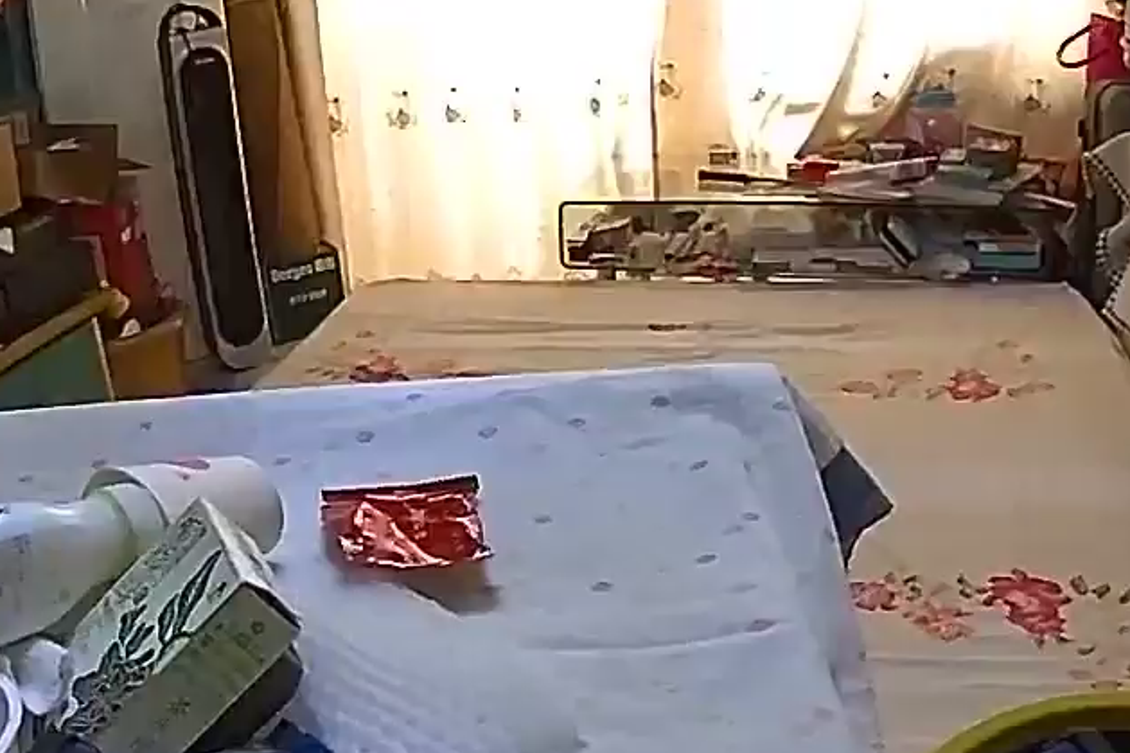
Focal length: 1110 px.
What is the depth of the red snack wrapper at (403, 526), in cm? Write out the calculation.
Actual size ≈ 7.7 cm
Edges: (325, 535), (482, 518)
Size in pixels = √((482 − 325)² + (535 − 518)²) = 158 px
Depth = focal length × actual size / size in pixels = 1110 × 7.7 / 158 = 54.1 cm
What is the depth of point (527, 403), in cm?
65.3
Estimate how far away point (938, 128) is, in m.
2.787
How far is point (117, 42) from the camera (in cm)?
261.4
